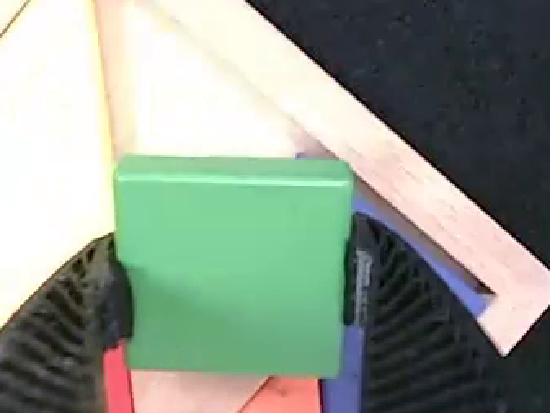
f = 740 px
Checking: how far is pixel (206,43) from my camera right now?
0.134 m
Camera-to-green square at (234,263) range?
0.121 m
Tell me the distance between pixel (271,304) and the green square at (234,263).
0.009 m
Measure how much further back pixel (449,175) is relative to pixel (217,199).
0.033 m
Pick the nearer of pixel (271,304) and pixel (547,69).
pixel (271,304)
How far is pixel (105,296) from where the picture was taken?
0.113 m
What's the distance from my viewpoint to pixel (31,123)?
0.131 m
Not the pixel distance, the real one: how far is pixel (31,123) from pixel (206,43)?
0.034 m
